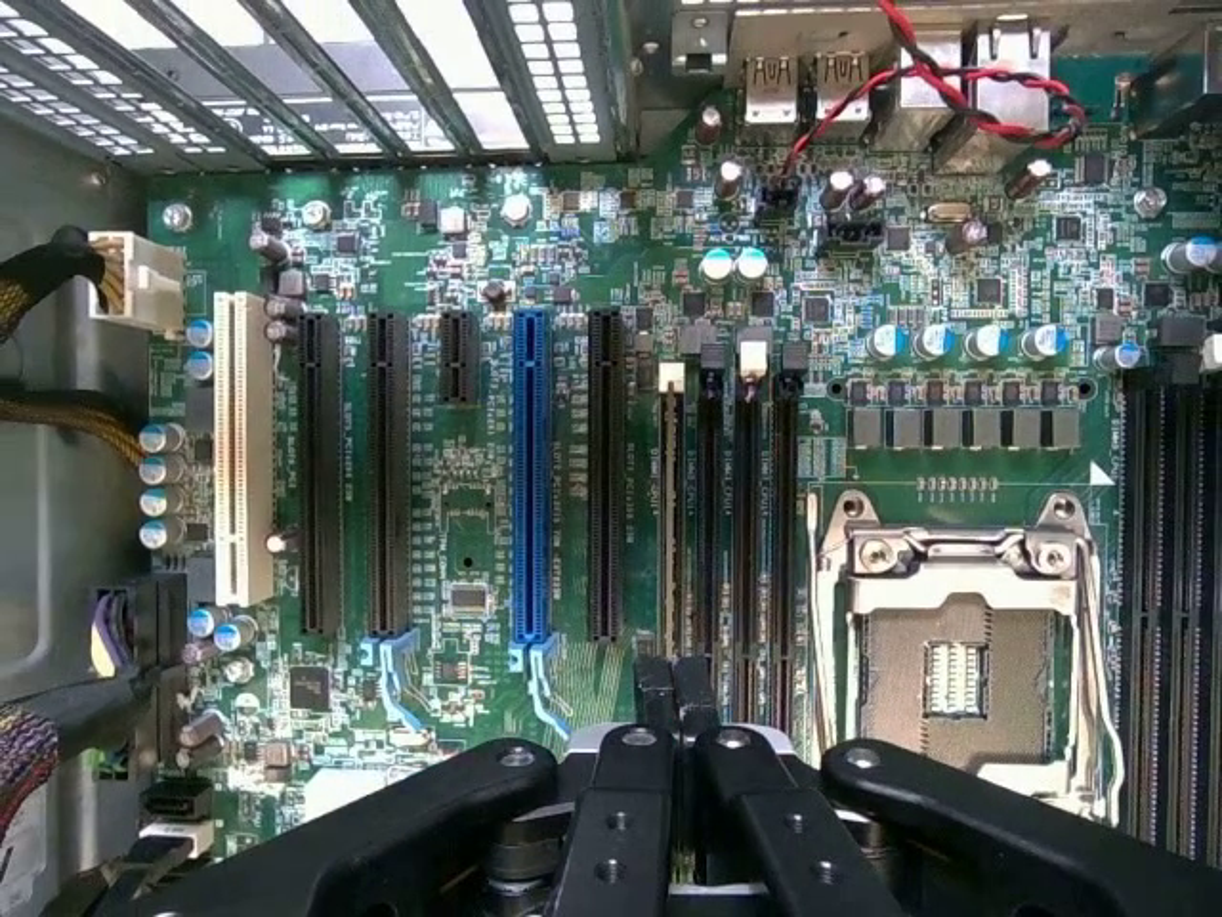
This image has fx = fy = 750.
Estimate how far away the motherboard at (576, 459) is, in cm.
20.6
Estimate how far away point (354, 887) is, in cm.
8.0
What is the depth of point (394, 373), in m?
0.21
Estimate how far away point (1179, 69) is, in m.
0.18
